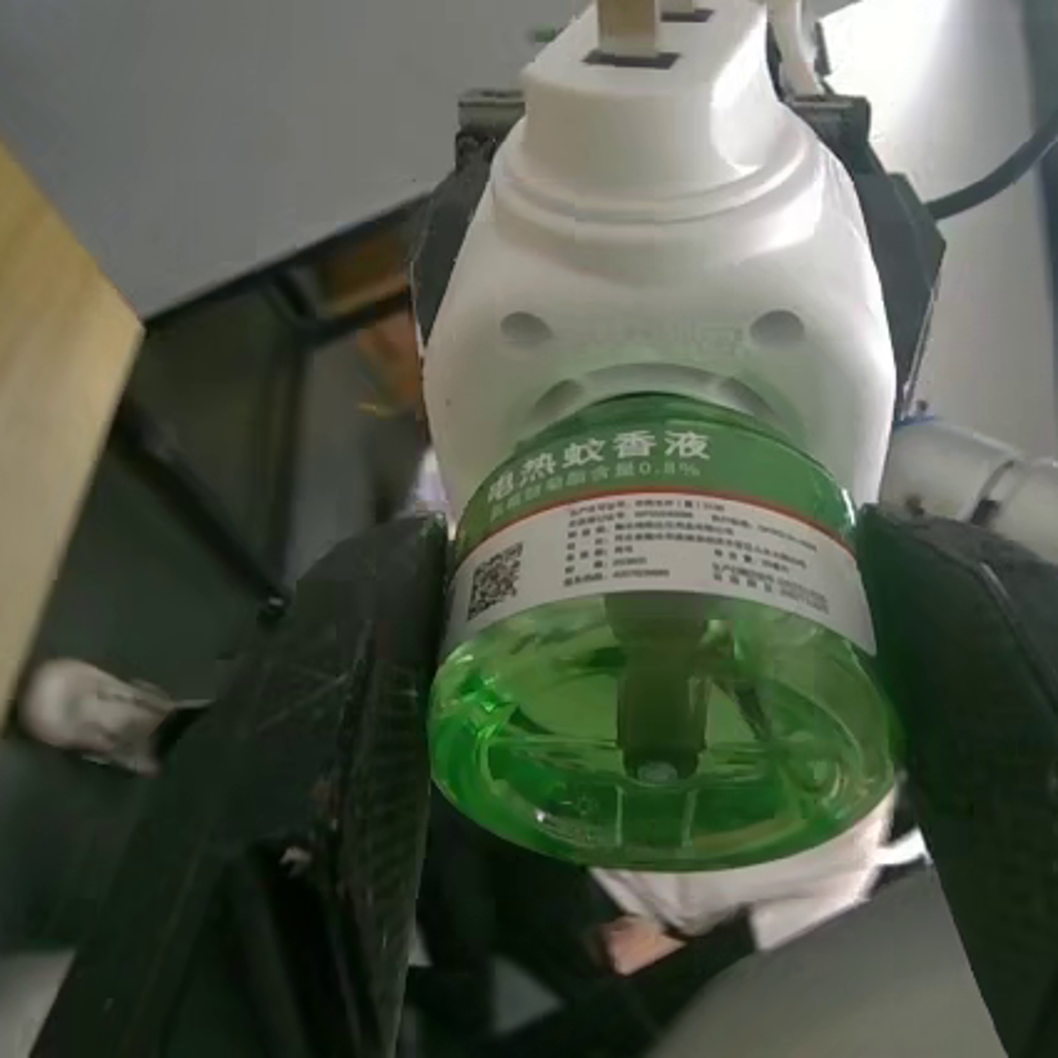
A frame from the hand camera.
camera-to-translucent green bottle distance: 7.8 cm
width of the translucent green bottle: 3.4 cm
